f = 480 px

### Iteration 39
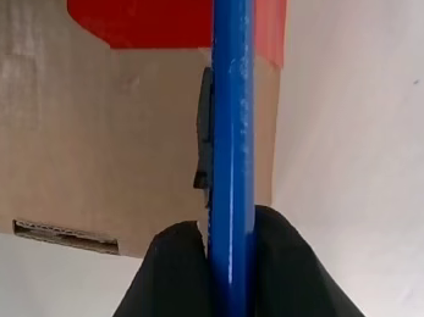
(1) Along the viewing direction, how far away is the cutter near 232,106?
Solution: That's 7.4 centimeters.

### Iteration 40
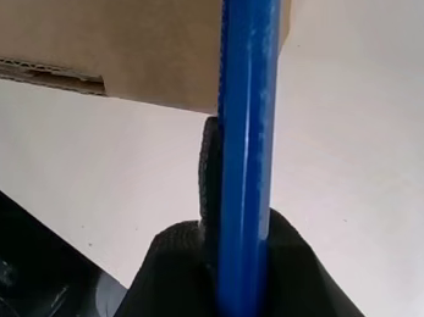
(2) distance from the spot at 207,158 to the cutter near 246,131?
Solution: Close to 0.9 centimeters.

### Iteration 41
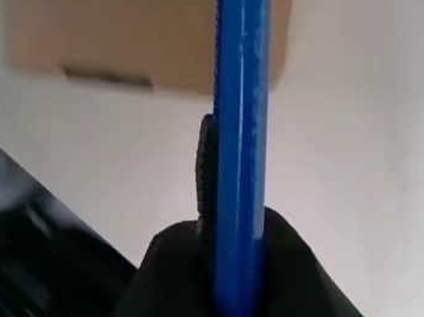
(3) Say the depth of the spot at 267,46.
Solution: I'd say 6.7 centimeters.
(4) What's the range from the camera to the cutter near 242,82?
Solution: Looks like 6.5 centimeters.
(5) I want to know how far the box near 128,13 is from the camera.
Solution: Depth: 14.8 centimeters.
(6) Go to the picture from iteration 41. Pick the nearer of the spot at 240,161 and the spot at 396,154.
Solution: That would be the spot at 240,161.
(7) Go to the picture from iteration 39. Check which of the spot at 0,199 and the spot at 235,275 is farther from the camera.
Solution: the spot at 0,199
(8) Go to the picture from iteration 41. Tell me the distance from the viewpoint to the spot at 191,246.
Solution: Around 7.4 centimeters.
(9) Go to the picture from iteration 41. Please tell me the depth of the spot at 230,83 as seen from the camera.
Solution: About 6.6 centimeters from the camera.
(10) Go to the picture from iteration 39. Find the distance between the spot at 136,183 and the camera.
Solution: Its depth is about 11.6 centimeters.
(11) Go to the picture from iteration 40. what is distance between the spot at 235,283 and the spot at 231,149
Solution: Approximately 1.8 centimeters.
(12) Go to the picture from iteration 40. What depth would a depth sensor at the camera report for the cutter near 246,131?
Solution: The depth is 6.5 centimeters.
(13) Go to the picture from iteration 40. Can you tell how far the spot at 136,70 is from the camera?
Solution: About 10.1 centimeters.
